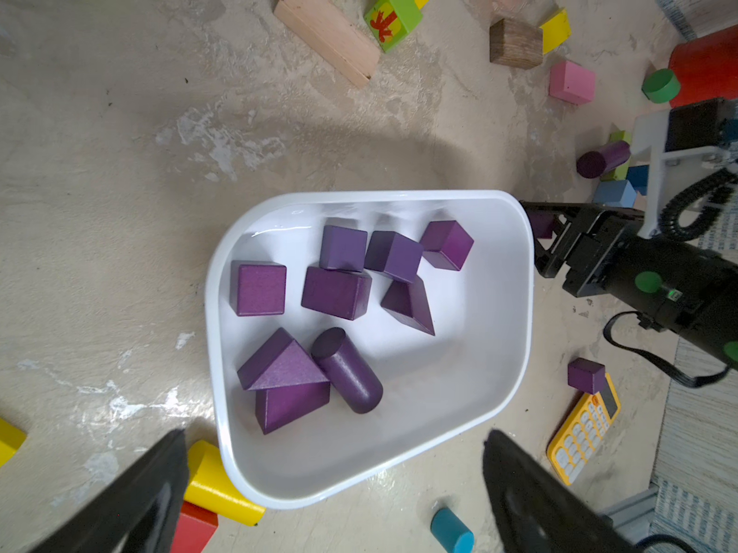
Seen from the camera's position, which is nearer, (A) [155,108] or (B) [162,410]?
(A) [155,108]

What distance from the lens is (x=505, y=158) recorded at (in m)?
0.328

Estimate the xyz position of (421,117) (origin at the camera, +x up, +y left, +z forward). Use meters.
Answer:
(0.127, -0.043, 0.266)

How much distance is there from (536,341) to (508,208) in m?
0.217

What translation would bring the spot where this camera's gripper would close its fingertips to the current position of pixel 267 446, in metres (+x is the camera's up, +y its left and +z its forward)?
(-0.052, 0.055, 0.096)

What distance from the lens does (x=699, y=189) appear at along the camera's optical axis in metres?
0.231

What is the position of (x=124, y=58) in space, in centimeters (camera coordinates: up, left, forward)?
(11.3, 13.5, 15.4)

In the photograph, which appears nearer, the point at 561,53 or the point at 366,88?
the point at 366,88

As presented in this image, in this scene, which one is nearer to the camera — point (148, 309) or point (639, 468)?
point (148, 309)

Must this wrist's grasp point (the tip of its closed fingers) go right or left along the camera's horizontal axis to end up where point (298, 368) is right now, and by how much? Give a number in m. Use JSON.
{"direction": "left", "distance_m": 0.037}

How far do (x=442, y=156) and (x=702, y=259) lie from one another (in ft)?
0.637

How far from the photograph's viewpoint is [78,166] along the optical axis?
149mm

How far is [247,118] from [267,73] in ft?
0.105

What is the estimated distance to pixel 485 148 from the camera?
0.311 m

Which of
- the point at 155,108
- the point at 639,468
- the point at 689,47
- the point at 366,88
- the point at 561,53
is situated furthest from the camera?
the point at 639,468

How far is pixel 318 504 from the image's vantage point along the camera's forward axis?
25.8cm

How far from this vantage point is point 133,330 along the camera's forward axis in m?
0.173

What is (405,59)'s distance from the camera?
0.251 metres

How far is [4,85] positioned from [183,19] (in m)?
0.095

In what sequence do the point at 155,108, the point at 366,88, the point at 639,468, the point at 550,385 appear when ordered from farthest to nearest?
the point at 639,468, the point at 550,385, the point at 366,88, the point at 155,108

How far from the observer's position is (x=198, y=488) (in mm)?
176

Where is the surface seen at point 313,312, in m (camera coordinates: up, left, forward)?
(-0.026, 0.044, 0.235)

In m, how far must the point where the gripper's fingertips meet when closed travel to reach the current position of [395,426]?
0.149

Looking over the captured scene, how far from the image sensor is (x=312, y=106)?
8.45 inches

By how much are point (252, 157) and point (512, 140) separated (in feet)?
0.869

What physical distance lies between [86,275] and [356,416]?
7.63 inches

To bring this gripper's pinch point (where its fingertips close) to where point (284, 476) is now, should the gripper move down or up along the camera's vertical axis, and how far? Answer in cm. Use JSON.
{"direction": "down", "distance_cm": 6.1}
